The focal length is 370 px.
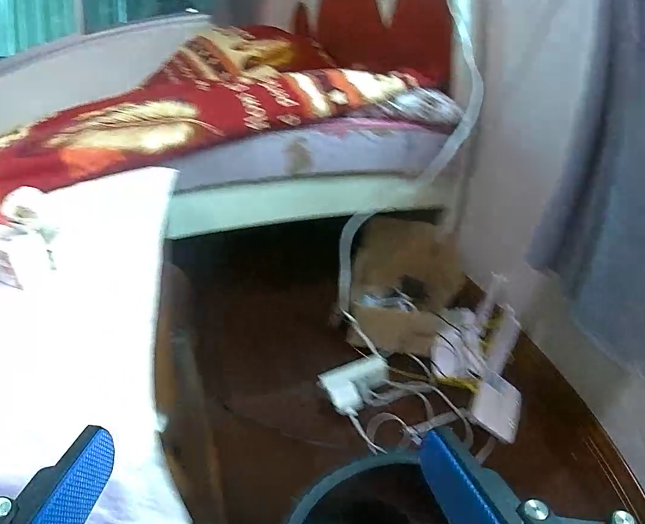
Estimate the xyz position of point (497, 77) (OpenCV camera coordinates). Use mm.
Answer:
(436, -459, 748)

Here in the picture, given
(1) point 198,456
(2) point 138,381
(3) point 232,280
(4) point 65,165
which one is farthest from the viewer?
(3) point 232,280

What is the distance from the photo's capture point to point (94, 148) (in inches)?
21.59

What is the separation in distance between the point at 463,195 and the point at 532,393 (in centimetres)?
53.7

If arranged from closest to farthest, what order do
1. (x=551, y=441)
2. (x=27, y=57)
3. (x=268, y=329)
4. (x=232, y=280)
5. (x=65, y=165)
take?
(x=65, y=165), (x=551, y=441), (x=268, y=329), (x=232, y=280), (x=27, y=57)

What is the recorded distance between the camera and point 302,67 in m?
1.302

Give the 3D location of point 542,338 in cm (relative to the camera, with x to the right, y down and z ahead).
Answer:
(53.1, 15.5, 75.4)

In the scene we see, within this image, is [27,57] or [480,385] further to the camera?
[27,57]

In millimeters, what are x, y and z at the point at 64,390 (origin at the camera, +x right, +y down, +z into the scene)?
(-152, 72, 170)

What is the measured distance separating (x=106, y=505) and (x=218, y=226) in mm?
637

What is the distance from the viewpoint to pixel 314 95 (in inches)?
27.81

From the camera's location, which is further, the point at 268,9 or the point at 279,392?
the point at 268,9

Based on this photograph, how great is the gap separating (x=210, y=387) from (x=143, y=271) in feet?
1.675

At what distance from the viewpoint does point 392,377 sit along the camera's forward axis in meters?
0.763

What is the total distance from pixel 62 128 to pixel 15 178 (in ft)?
0.512

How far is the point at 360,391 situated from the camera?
690mm

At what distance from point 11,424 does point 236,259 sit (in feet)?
3.371

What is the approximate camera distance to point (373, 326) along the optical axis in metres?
0.803

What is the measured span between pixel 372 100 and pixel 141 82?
156.0cm

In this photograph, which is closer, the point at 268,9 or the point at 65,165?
the point at 65,165

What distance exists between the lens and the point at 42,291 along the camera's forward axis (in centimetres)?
26.0

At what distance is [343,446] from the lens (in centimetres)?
61.8

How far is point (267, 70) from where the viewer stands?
4.094ft
